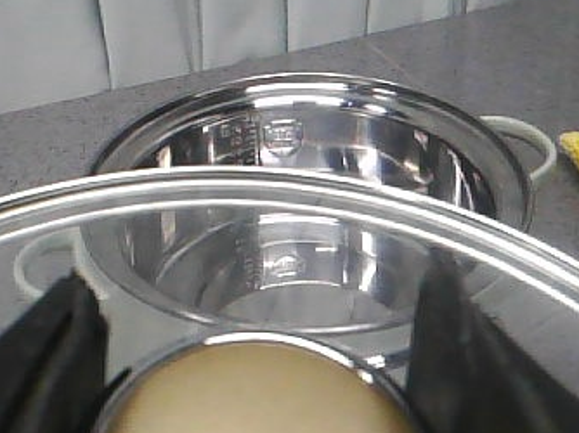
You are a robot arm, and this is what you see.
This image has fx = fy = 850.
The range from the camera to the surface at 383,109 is 53 centimetres.
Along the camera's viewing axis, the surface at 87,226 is 21 centimetres out.
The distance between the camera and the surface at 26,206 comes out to 19 centimetres.
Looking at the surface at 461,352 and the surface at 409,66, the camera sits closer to the surface at 461,352.
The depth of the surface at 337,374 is 10 centimetres.
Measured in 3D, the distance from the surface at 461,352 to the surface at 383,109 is 44 centimetres.
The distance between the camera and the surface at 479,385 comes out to 10 centimetres.
